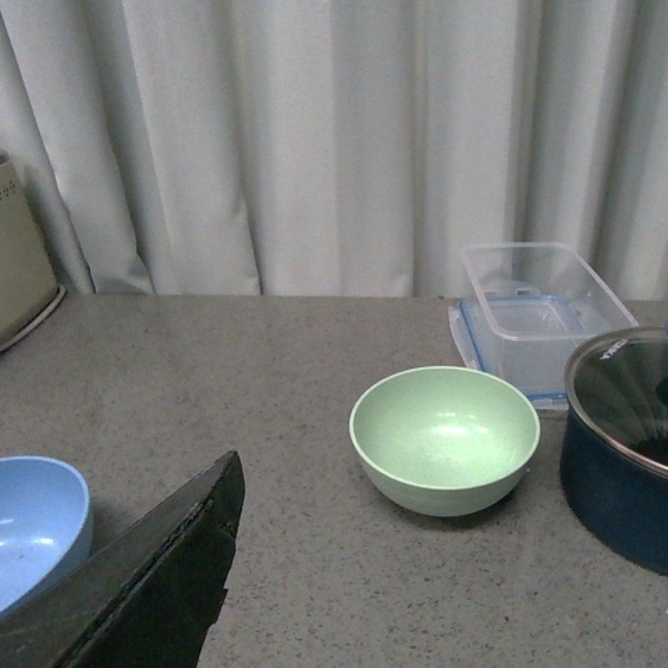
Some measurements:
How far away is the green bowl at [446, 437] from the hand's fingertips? 36.0 centimeters.
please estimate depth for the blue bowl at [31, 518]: 38.0 centimeters.
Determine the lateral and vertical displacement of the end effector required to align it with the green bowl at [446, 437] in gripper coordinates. 1.5 centimeters right, 22.7 centimeters down.
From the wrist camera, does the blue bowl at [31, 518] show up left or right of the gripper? Left.
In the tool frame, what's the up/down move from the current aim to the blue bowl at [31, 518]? 22.7 centimeters down.
